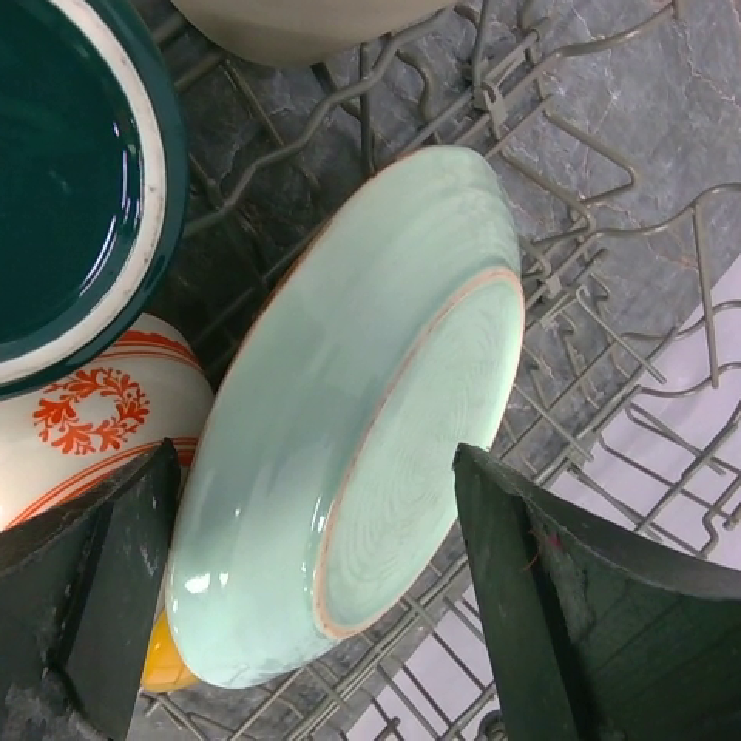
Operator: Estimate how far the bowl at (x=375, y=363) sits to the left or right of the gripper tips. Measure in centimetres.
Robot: 1.5 cm right
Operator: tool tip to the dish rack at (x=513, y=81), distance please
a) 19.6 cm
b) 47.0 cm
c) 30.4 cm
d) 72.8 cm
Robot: a) 19.6 cm
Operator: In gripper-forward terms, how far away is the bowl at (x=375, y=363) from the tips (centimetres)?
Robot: 1.6 cm
